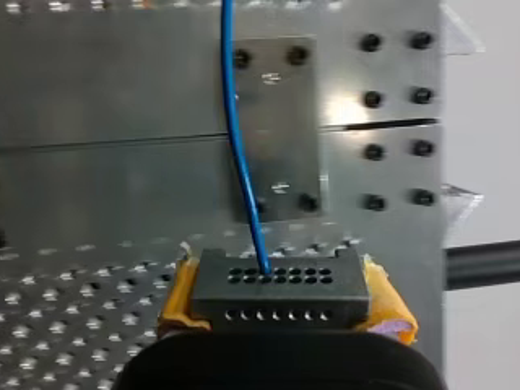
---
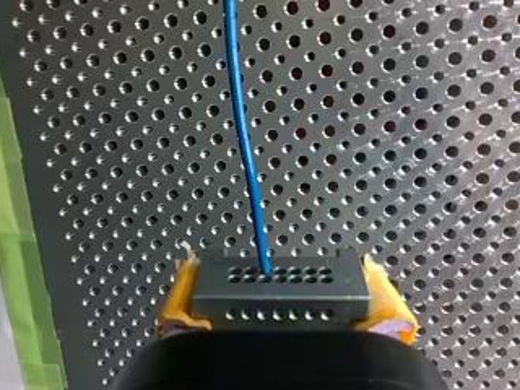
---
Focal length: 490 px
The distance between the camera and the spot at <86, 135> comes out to 36.6 centimetres.
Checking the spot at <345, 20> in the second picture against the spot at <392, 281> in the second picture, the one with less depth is the spot at <345, 20> in the second picture.
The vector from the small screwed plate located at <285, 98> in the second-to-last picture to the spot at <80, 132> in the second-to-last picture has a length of 11.0 centimetres.
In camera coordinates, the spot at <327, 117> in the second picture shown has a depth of 33.4 centimetres.
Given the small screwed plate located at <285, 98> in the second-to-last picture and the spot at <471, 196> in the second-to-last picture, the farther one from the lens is the spot at <471, 196> in the second-to-last picture.
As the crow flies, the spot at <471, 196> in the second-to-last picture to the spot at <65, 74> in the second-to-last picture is 25.1 centimetres.
